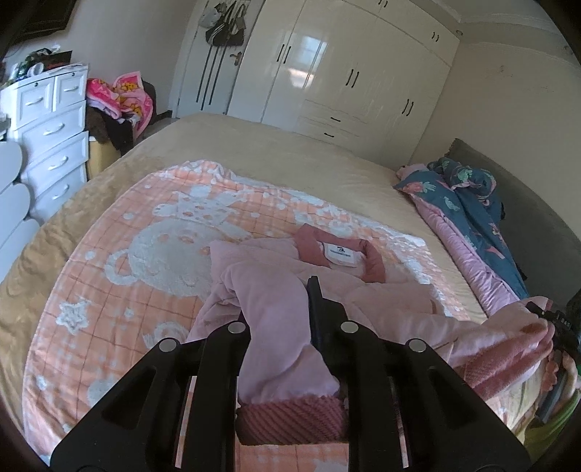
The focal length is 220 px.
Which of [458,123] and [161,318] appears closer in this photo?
[161,318]

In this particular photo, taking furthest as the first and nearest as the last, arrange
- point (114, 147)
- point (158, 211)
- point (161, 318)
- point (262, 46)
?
point (262, 46), point (114, 147), point (158, 211), point (161, 318)

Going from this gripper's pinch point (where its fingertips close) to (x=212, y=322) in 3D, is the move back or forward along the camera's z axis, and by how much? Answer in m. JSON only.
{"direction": "forward", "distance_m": 0.030}

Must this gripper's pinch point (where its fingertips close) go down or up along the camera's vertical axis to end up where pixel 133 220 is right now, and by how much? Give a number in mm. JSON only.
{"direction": "up", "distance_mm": 59}

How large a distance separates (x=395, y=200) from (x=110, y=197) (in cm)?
122.6

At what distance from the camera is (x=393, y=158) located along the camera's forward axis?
8.459 ft

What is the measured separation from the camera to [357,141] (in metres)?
2.445

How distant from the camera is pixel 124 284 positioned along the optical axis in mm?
286

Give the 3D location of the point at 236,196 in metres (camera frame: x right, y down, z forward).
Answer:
(-0.146, -0.096, 0.596)

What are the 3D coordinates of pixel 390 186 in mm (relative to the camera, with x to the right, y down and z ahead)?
(633, -285, 1299)

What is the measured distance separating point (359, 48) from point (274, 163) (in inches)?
81.79

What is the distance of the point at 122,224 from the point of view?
1.206ft

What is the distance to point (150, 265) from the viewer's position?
1.105ft

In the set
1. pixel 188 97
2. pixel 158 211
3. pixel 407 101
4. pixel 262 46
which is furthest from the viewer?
pixel 188 97

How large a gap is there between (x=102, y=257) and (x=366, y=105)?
8.827ft

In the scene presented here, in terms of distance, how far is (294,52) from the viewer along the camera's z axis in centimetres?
179.6

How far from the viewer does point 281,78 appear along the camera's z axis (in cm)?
197.9

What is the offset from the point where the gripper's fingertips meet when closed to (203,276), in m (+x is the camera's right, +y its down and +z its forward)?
(-0.154, 0.044, 0.243)

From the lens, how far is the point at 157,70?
5.742 ft

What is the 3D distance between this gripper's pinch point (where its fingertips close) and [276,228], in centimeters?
42.3

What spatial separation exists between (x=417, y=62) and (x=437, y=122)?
0.808 meters

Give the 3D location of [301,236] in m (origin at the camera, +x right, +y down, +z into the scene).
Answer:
(0.024, 0.010, 0.492)

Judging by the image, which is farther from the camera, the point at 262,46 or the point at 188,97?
the point at 188,97

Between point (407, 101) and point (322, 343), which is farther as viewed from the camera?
point (407, 101)

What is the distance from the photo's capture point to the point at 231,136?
1016 millimetres

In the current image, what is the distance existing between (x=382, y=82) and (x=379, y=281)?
251.0 cm

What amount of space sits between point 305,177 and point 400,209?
52.2 cm
